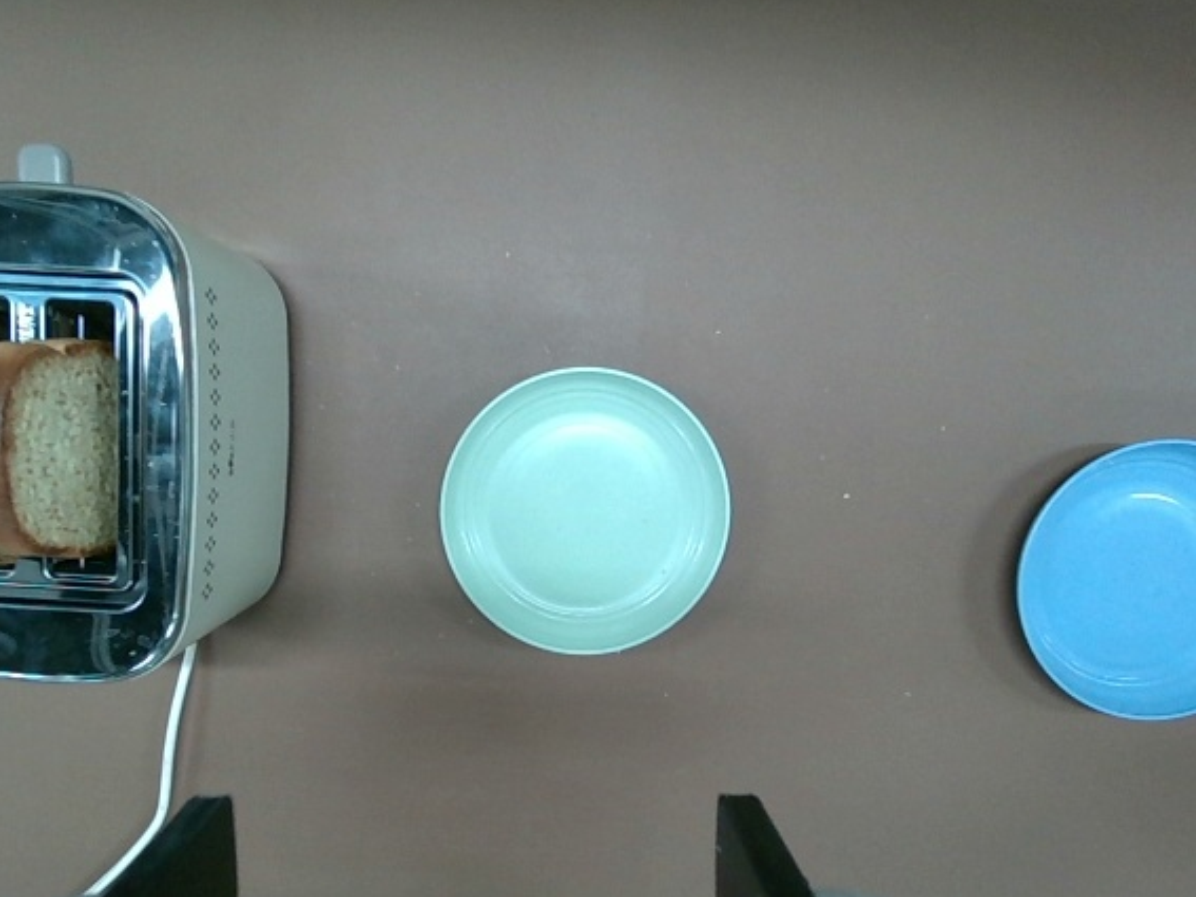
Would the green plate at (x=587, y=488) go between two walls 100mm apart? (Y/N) N
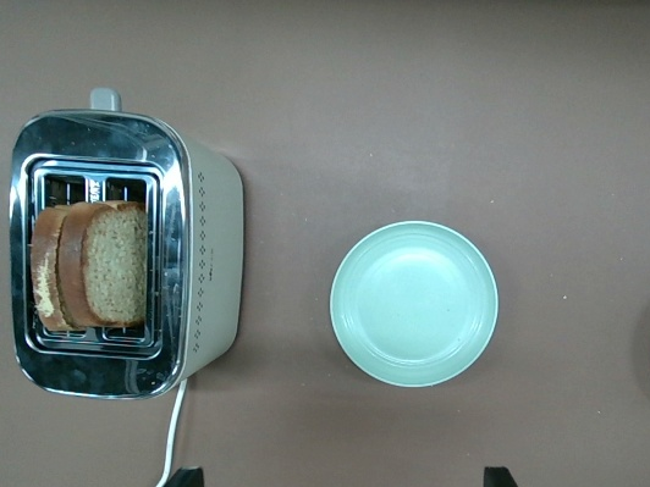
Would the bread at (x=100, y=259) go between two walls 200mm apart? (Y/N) Y
